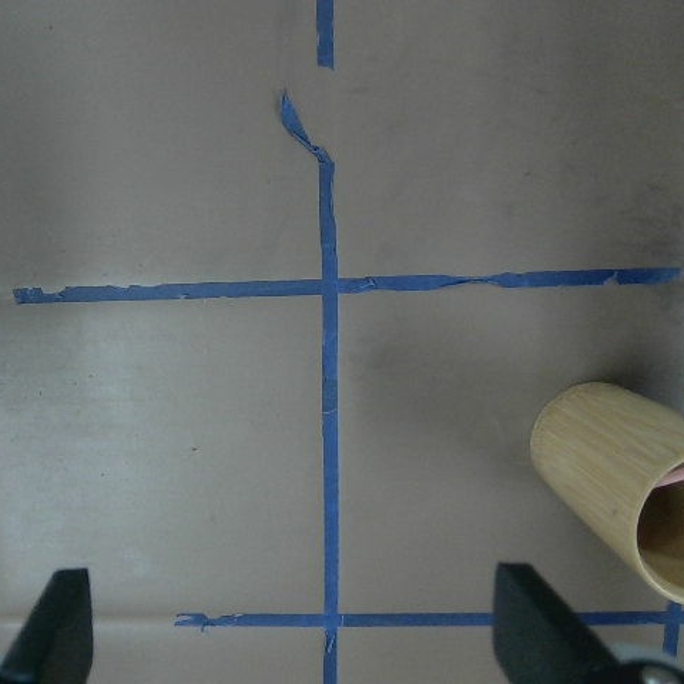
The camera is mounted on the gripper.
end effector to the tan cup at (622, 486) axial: 6.4 inches.
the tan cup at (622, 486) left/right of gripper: Right.
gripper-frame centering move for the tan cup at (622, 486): 7.0 inches right / 1.1 inches down.
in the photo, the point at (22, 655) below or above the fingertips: Below.
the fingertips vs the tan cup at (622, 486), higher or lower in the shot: Lower.
